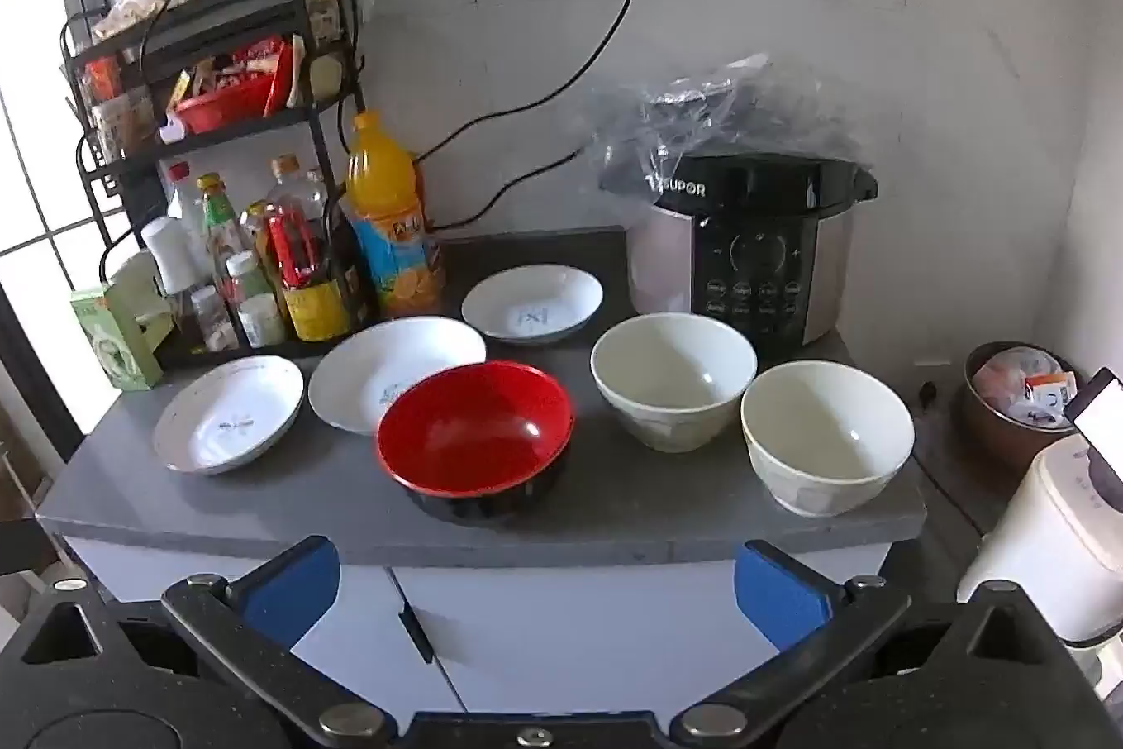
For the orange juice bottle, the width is 0.083 meters.
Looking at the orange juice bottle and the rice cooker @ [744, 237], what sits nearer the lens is the rice cooker.
